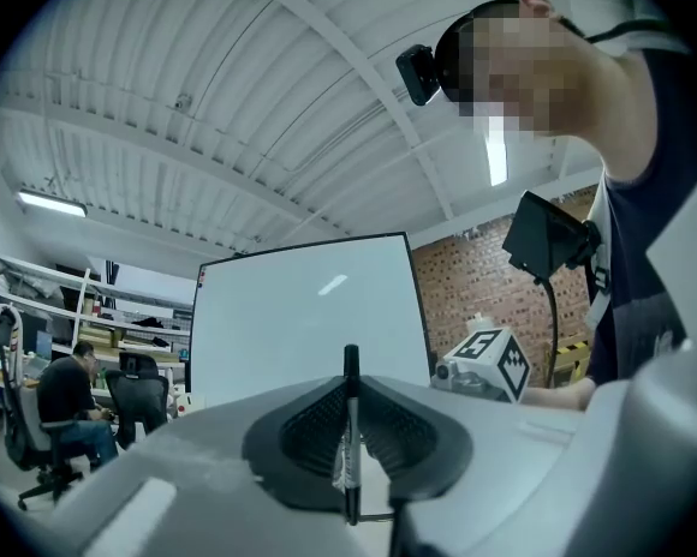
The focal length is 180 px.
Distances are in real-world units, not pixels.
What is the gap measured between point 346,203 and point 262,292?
1752 millimetres

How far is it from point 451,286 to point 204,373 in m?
2.605

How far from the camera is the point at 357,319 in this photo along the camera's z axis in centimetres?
73.4

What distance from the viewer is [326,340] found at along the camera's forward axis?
28.27 inches

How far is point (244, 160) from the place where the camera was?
1436 millimetres

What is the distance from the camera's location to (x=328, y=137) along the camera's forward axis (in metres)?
1.377

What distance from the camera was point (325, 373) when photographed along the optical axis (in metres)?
0.672

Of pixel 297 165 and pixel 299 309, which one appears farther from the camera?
pixel 297 165

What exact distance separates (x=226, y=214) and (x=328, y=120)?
5.507 feet

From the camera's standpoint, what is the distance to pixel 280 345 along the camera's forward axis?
28.67 inches

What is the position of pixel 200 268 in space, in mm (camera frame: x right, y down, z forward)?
(-888, -67, 915)

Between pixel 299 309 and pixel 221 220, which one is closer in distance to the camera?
pixel 299 309

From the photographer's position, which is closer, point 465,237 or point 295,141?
point 295,141

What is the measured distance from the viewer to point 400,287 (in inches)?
29.95

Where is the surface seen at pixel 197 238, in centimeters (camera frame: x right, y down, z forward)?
(-233.6, -64.3, 233.0)

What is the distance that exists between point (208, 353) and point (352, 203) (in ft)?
6.943

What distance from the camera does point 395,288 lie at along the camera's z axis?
0.762m
